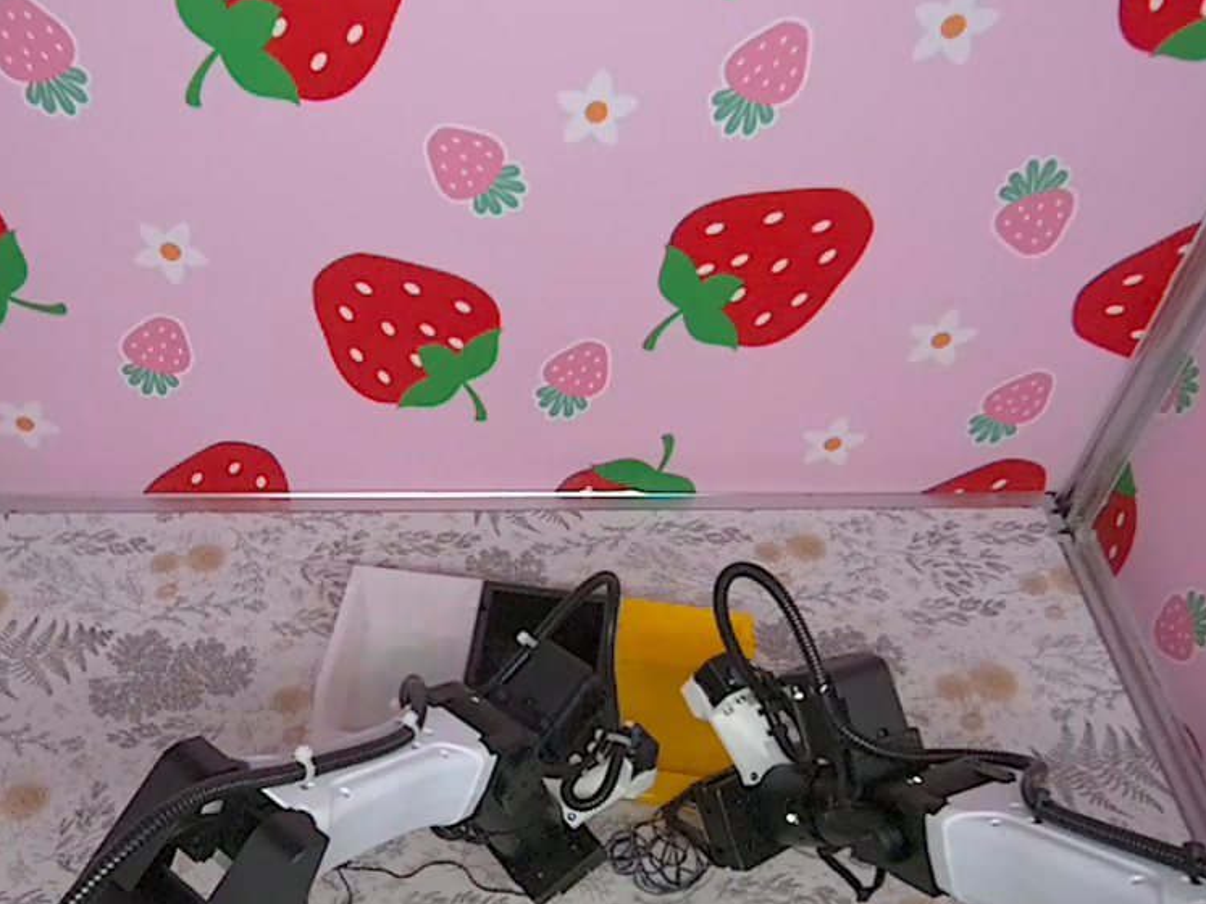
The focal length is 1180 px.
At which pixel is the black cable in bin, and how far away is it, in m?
(527, 690), 0.802 m
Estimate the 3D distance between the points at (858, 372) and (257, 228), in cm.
58.7
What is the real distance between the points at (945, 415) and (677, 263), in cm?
34.2
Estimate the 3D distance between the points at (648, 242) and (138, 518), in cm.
58.0
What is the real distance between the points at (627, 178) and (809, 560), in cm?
42.8
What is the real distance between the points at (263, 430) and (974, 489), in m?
0.76
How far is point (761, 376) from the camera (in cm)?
115.4
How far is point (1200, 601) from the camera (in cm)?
108.4
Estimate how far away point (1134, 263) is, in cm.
106.3
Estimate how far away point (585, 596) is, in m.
0.85
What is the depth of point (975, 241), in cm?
105.0
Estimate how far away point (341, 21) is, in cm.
90.1
